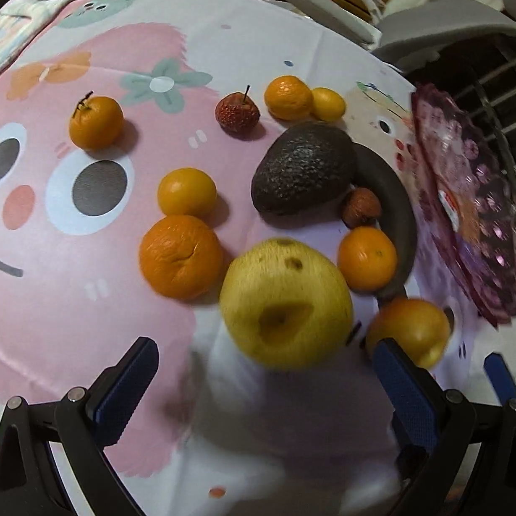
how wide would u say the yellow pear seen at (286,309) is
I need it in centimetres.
6.2

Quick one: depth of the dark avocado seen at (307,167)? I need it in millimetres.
140

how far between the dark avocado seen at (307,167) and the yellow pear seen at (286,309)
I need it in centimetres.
8.1

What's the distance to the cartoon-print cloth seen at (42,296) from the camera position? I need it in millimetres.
119

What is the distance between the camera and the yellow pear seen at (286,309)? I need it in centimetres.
11.9

